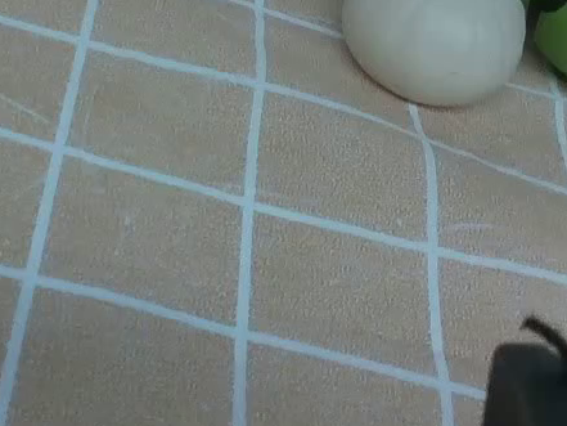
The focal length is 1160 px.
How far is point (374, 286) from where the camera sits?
28.2 centimetres

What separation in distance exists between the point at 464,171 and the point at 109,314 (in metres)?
0.12

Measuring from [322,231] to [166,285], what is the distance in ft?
0.15

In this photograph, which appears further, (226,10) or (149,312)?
(226,10)

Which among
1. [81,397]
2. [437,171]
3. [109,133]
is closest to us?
[81,397]

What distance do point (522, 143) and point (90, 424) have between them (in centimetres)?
16.7

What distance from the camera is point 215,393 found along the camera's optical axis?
0.24m

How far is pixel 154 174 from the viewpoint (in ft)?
0.91

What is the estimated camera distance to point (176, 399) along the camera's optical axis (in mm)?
240

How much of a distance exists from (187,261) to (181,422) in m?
0.04

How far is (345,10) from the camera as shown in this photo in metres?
0.33

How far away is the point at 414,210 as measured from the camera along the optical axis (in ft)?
1.00

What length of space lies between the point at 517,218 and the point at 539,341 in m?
0.04

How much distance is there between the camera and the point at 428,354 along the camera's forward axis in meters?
0.27

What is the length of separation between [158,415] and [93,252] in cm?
4.1

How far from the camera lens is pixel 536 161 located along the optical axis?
0.34m

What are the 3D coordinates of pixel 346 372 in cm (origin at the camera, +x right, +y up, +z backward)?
(1.4, -3.5, -26.2)

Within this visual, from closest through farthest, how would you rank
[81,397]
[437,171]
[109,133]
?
[81,397], [109,133], [437,171]

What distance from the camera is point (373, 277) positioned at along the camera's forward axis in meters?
0.28

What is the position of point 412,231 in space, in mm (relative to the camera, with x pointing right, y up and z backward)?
(32, -4, -299)

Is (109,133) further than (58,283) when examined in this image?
Yes

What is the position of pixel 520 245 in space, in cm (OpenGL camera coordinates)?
(6.1, -0.8, -31.1)

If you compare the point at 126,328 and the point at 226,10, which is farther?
the point at 226,10
